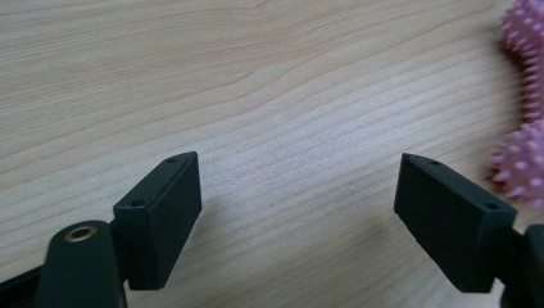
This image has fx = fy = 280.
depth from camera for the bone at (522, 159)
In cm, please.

10.2 centimeters.

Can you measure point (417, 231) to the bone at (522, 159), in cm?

5.6 centimeters.

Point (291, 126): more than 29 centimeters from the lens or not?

No.

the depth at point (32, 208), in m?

0.109 meters.

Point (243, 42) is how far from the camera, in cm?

15.2 centimeters.

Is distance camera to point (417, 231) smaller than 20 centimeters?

Yes.

